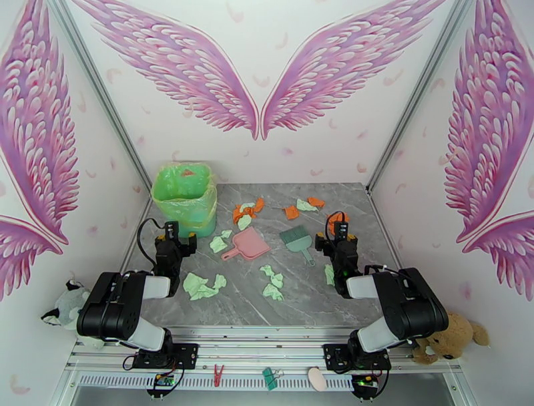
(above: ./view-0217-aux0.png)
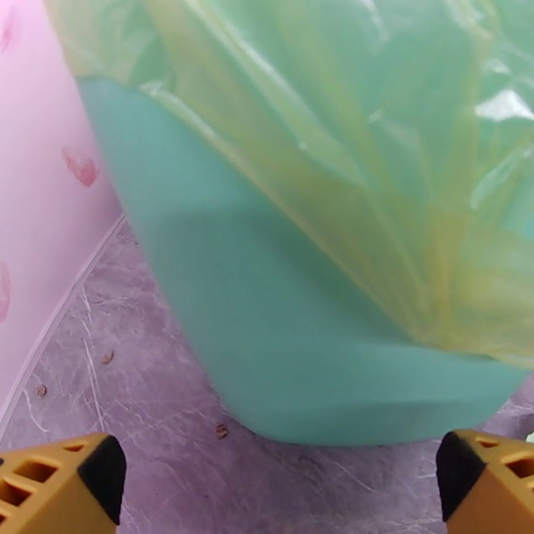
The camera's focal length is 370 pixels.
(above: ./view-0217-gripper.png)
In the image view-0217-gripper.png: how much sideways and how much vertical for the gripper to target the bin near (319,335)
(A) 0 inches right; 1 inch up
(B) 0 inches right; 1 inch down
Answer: (A)
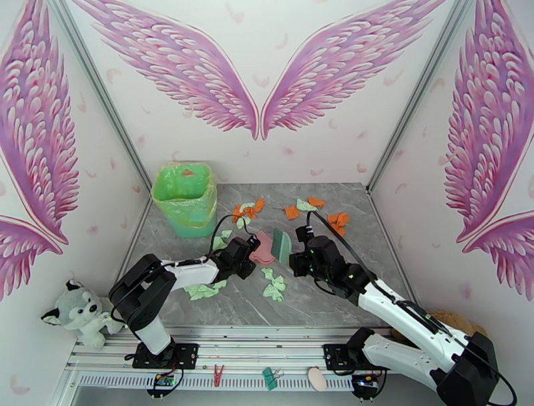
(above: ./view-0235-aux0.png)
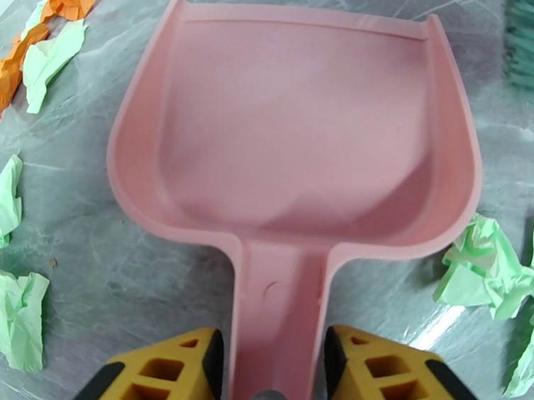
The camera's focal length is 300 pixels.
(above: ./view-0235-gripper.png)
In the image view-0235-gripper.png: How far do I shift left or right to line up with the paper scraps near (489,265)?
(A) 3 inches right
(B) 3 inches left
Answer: (A)
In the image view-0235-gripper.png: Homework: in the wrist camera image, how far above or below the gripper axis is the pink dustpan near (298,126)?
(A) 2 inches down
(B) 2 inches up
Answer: (B)
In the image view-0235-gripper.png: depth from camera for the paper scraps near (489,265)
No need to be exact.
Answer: 3 inches.
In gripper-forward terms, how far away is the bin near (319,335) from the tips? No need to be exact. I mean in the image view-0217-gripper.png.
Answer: 1 inch.
